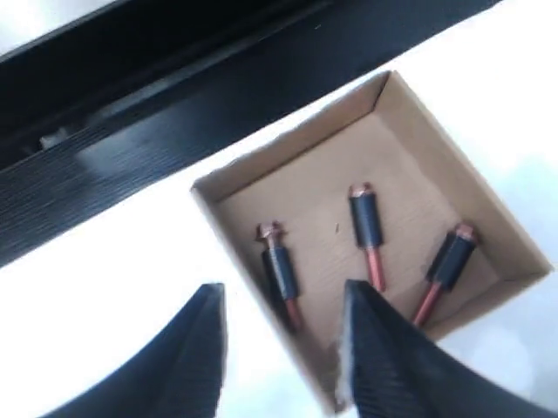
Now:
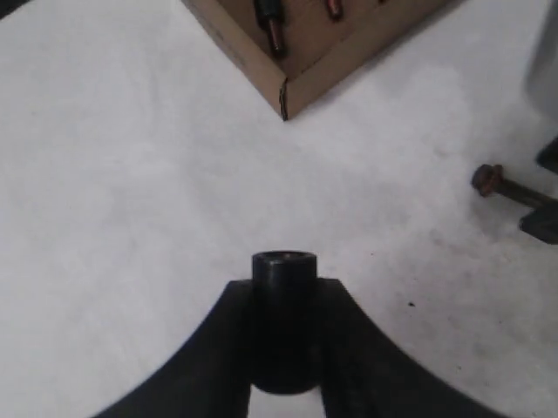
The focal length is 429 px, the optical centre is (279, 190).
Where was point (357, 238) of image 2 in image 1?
out of view
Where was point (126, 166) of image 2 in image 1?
out of view
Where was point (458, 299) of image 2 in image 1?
out of view
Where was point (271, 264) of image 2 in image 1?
moved
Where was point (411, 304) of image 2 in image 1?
out of view
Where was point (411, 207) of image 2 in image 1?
out of view
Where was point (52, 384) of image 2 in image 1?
out of view
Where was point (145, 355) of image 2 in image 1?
out of view
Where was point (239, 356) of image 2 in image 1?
on the gripper
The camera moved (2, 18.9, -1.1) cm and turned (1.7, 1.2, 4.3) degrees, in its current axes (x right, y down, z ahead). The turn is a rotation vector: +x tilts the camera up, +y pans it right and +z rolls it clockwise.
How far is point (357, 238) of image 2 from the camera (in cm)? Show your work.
In image 1: out of view, so can't triangulate
Depth ≈ 25.9 cm
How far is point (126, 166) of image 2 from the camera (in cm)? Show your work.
In image 1: out of view, so can't triangulate
Depth ≈ 27.2 cm
